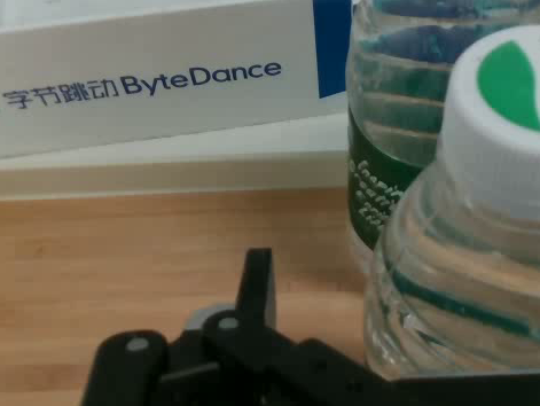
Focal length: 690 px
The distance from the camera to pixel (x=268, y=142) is 0.358 meters.
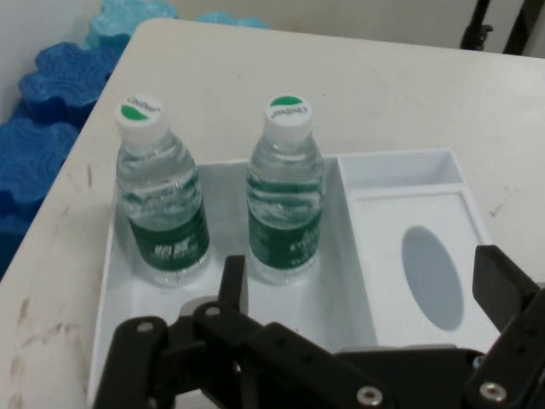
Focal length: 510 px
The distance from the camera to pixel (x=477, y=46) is 0.843 meters.
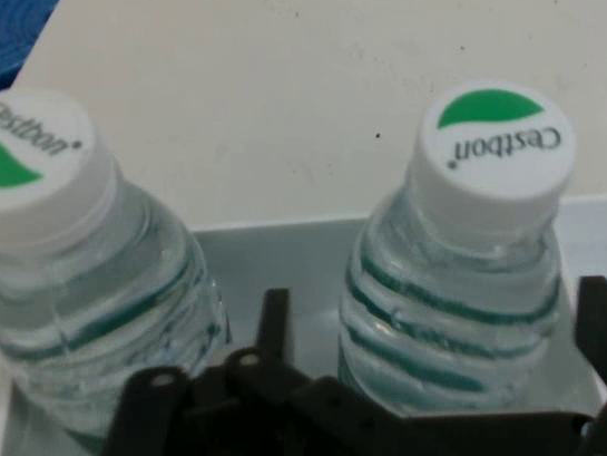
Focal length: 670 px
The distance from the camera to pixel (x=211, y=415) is 0.130 meters.
